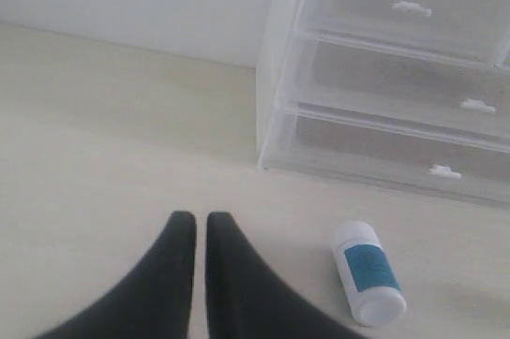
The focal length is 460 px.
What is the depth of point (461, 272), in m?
0.393
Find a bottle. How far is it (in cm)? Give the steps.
Pixel: (377, 302)
Edge pixels: (344, 223), (385, 323)
Size in pixels = √((385 - 344)² + (323 - 223)²) = 108 px
True size ≈ 7.8 cm
Depth = focal length · true size / size in pixels = 460 · 7.8 / 108 = 33.2 cm
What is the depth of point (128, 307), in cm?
6.9
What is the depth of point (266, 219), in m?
0.409
